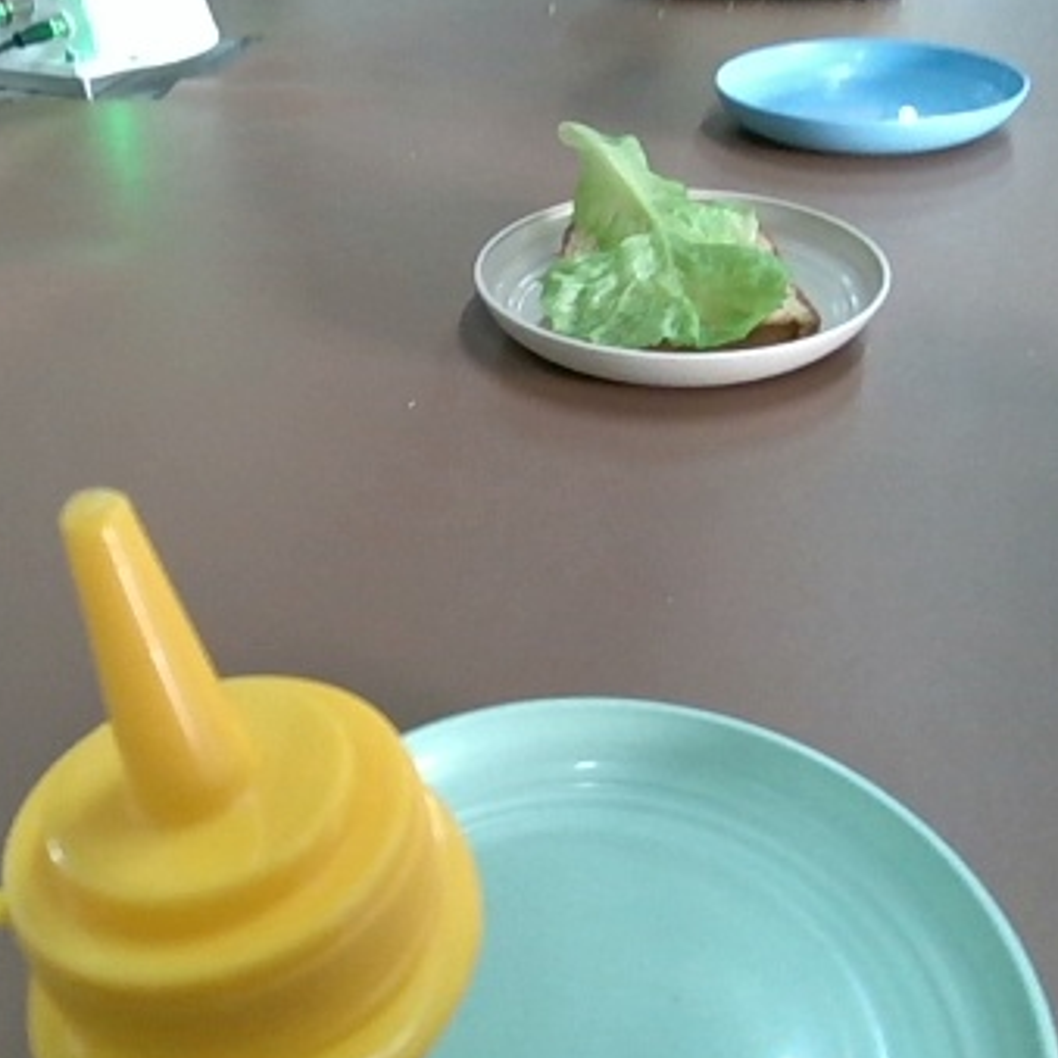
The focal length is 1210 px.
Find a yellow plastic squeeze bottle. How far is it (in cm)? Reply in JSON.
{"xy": [244, 894], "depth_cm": 9.8}
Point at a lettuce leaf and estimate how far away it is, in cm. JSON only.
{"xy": [660, 269], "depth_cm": 55.9}
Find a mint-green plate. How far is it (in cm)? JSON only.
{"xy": [750, 997], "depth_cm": 30.4}
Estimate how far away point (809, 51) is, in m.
0.886
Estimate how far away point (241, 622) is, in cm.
44.1
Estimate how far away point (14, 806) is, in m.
0.376
